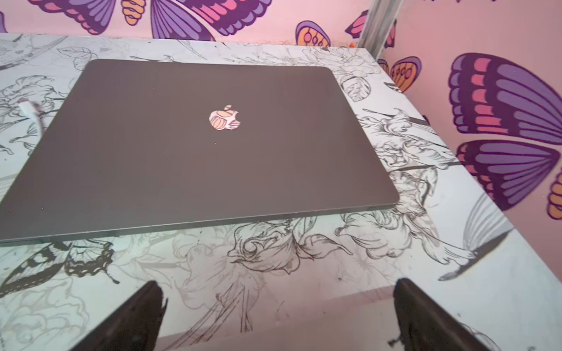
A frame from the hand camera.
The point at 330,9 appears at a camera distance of 40.7 cm.
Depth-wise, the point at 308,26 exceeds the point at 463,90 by 11.2 cm.
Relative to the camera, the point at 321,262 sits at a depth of 18.5 cm.
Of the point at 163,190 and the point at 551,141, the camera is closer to the point at 163,190.
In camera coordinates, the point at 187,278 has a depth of 16.5 cm.
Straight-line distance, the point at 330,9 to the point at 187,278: 44.4 cm.
